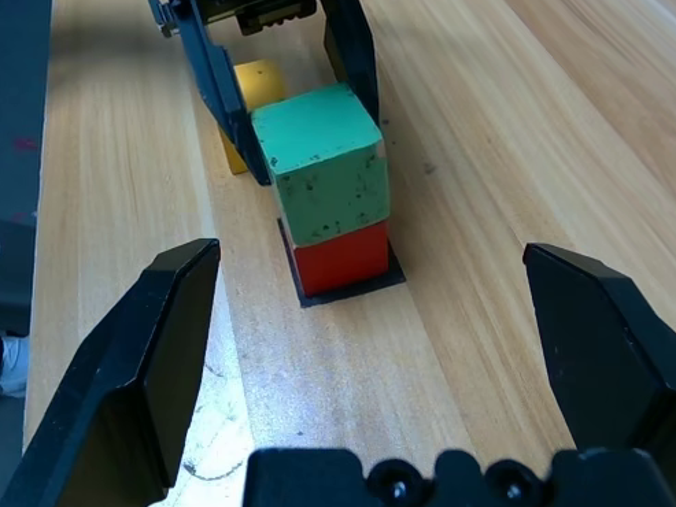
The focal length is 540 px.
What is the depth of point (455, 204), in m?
0.268
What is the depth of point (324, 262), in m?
0.229
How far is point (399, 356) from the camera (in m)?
0.224
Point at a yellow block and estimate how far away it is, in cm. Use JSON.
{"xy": [259, 77], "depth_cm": 28.0}
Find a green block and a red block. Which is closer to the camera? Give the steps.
Green block: at (321, 139), depth: about 19.4 cm
Red block: at (354, 258), depth: about 23.2 cm
Compare the depths: 19.4 < 23.2
Answer: green block
